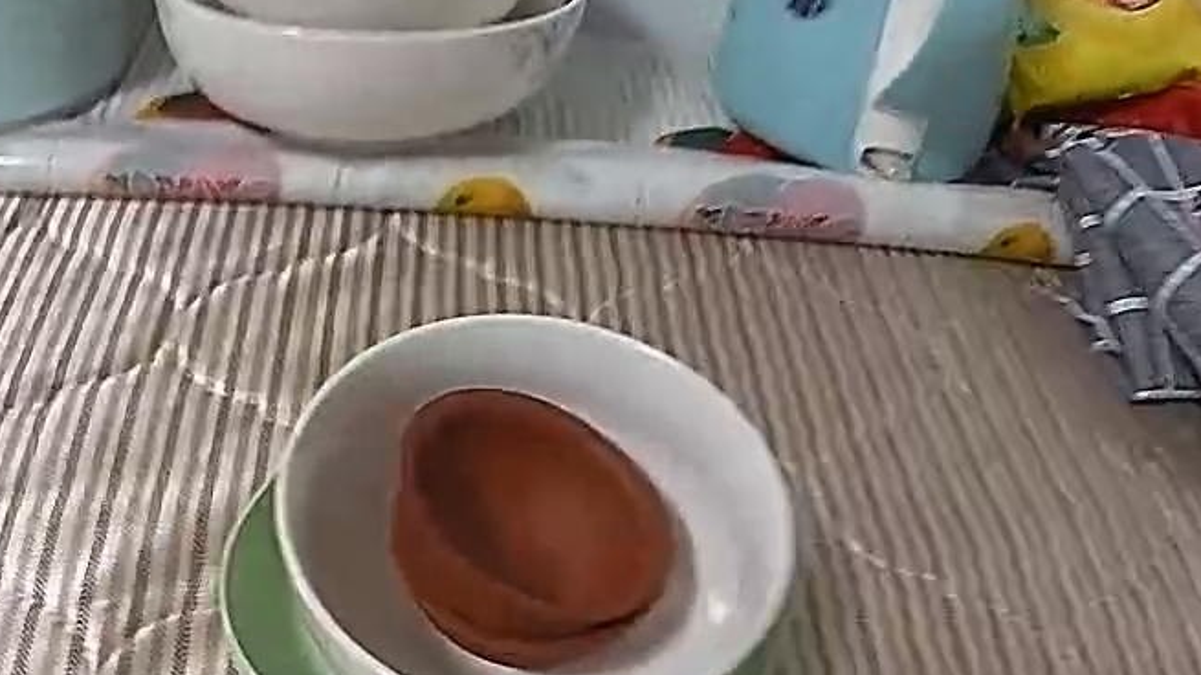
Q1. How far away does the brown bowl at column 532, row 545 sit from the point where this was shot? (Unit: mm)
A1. Somewhere near 282 mm.

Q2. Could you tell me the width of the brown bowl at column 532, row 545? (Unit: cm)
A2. My estimate is 7.1 cm.

